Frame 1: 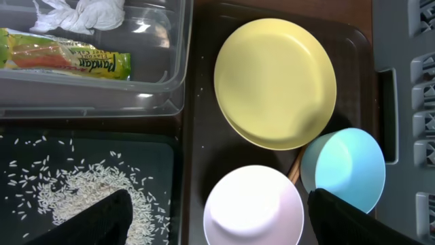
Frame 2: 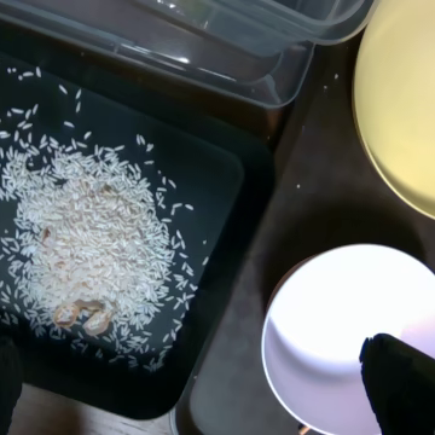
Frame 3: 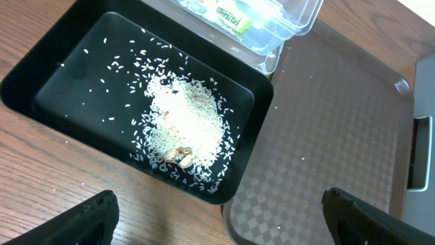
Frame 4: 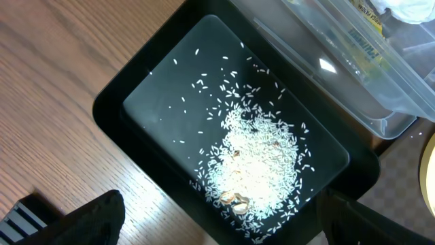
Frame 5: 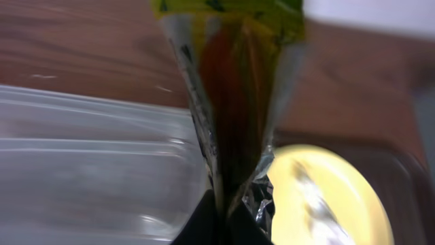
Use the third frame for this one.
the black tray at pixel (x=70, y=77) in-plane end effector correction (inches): left by 7.3, then up by 0.1
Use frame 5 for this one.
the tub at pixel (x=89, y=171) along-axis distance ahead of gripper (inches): 5.5
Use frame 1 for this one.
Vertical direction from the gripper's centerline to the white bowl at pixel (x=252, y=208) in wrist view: down
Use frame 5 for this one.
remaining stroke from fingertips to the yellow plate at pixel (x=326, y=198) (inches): 5.5
